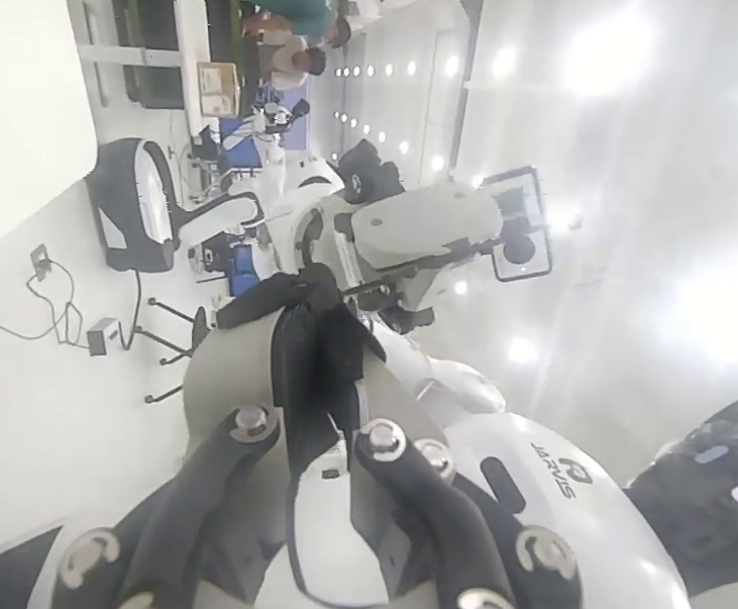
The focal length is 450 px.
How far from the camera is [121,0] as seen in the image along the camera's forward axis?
2.609 metres

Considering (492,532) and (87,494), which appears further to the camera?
(87,494)

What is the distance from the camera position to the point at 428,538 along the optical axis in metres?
0.071

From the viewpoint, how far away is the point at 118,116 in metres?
2.636

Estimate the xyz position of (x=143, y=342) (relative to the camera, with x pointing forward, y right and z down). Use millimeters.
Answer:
(2904, -1539, 271)

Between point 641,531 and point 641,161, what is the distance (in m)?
4.694

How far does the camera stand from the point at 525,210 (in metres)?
0.280

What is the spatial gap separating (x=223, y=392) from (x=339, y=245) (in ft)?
0.495

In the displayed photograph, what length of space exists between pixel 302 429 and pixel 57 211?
2242mm

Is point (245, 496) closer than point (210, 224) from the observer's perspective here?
Yes

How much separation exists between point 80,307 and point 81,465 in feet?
2.368

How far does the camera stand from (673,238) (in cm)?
406.6

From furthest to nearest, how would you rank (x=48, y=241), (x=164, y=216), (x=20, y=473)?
(x=164, y=216) → (x=48, y=241) → (x=20, y=473)

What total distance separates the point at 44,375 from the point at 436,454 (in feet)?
6.683

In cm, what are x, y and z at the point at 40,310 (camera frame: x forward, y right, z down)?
(165.6, -129.8, 2.9)

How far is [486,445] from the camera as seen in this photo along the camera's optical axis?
0.517 metres

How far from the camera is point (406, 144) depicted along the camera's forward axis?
24.067 ft

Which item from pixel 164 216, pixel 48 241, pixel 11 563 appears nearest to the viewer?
pixel 11 563

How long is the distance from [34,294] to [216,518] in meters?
2.006

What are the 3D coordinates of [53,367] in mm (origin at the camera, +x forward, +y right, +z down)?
(1706, -1293, 261)

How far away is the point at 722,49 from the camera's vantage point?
12.611 ft

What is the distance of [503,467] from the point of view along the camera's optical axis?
0.487 metres

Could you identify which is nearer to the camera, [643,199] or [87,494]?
[87,494]
